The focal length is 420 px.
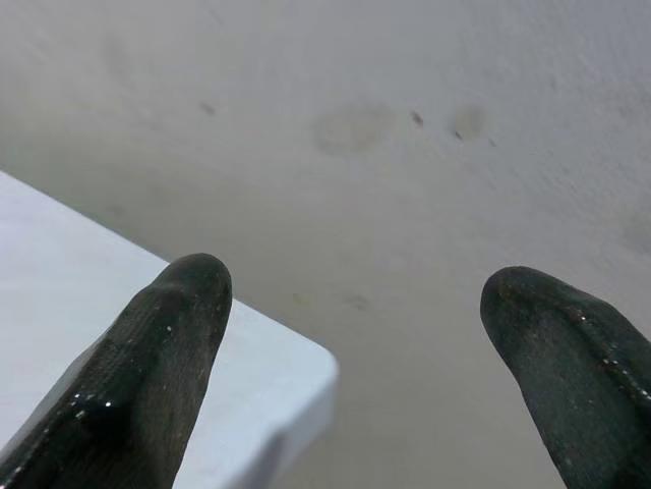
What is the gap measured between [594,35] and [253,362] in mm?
294

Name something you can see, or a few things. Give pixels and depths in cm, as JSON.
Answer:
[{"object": "stained wall", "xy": [407, 183], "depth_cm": 34.4}]

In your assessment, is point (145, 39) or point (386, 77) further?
point (145, 39)

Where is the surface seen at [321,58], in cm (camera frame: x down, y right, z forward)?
(-15.7, -0.8, 34.8)

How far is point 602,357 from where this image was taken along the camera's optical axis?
0.211 feet

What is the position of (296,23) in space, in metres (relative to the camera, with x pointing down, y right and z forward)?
(-0.187, -0.030, 0.348)

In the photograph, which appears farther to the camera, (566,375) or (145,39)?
(145,39)

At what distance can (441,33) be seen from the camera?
298mm

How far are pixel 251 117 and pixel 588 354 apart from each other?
38.0 cm

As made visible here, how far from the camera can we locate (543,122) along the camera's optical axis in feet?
0.933

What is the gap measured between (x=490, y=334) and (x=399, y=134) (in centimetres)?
26.1

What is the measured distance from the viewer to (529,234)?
0.310 metres

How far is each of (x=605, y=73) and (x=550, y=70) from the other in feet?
0.104

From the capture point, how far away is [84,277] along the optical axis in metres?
0.300

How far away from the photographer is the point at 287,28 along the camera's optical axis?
354 millimetres

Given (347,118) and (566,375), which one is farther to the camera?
(347,118)

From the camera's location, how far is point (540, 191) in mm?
298

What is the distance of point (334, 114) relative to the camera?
357 millimetres
